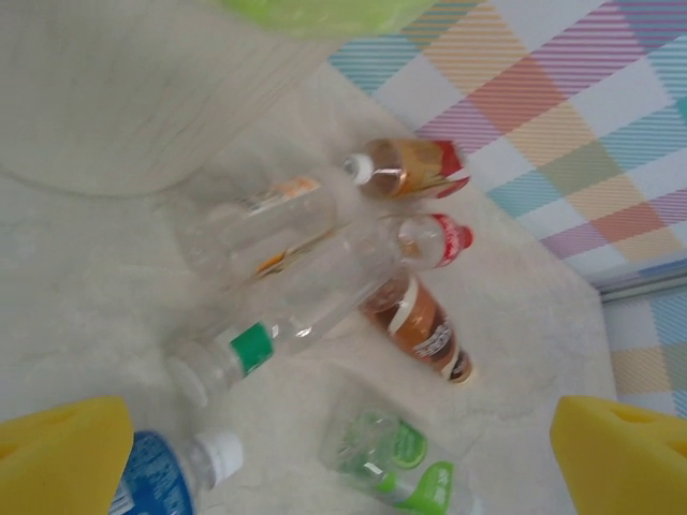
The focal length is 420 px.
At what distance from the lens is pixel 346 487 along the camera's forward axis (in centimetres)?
34.4

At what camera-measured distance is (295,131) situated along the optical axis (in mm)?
431

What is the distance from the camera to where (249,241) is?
29.3 cm

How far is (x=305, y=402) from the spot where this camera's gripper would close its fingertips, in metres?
0.264

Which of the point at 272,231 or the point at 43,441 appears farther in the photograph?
the point at 272,231

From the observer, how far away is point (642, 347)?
2.672ft

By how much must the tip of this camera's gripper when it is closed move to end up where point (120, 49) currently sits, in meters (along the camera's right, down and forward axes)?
(-0.082, -0.114, 0.064)

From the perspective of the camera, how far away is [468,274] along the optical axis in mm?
564

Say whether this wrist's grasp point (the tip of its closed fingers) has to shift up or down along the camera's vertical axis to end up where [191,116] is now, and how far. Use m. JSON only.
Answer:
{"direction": "up", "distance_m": 0.106}

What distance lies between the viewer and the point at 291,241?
322 mm

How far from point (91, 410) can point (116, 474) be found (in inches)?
0.70

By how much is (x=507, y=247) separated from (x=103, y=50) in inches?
24.54

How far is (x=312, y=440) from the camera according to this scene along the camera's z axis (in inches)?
13.24

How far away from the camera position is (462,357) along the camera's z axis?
0.432 metres

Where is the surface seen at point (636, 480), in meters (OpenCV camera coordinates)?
(0.049, 0.036, 0.069)

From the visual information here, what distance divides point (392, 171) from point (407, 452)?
0.858 ft

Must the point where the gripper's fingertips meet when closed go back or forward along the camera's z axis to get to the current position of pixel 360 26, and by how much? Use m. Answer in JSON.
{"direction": "forward", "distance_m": 0.062}

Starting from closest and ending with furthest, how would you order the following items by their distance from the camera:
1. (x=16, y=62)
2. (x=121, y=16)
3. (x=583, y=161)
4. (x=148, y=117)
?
(x=121, y=16), (x=16, y=62), (x=148, y=117), (x=583, y=161)

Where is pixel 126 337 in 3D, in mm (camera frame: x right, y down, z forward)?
(-137, 51, 271)

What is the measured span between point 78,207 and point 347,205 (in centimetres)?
20.0

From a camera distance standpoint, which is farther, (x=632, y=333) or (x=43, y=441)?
(x=632, y=333)

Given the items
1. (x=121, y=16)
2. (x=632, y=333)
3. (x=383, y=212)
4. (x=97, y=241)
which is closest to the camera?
(x=121, y=16)

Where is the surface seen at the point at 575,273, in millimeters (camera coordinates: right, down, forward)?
(472, 28, 828)

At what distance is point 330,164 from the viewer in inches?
17.73

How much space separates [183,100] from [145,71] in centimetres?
2.5

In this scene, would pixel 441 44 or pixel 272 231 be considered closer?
pixel 272 231

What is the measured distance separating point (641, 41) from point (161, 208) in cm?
51.9
